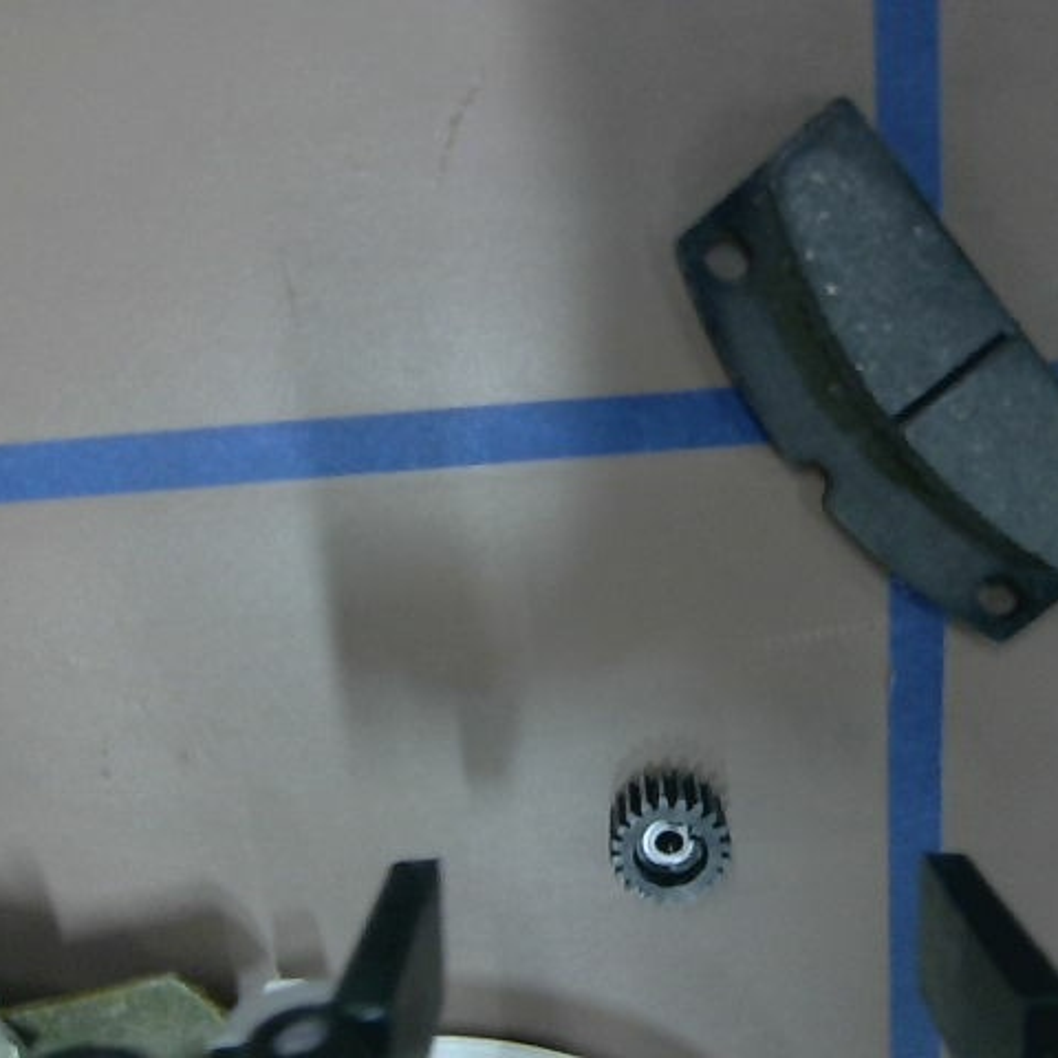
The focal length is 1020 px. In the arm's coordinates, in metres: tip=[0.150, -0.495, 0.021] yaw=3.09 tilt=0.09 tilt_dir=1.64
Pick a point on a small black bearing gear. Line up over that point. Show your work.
Small black bearing gear: pixel (668, 834)
Going straight down, the gripper lands at: (666, 834)
Gap right in the image ≈ 0.001 m
Gap up in the image ≈ -0.001 m
Image right, in the arm's axes = (cos(yaw), sin(yaw)) = (cos(3.09), sin(3.09)) = (-0.999, 0.052)
Image up, in the arm's axes = (-sin(yaw), cos(yaw)) = (-0.052, -0.999)
Move = gap right · image right + gap up · image up = 0.001 · (-0.999, 0.052) + (-0.001) · (-0.052, -0.999) = (-0.001, 0.001) m
Goal = tip + move = (0.150, -0.495) + (-0.001, 0.001) = (0.149, -0.494) m
Length of the move = √((-0.001)² + 0.001²) = 0.001 m
Lined up to begin with (within 0.02 m)? 0.001 < 0.02, so yes
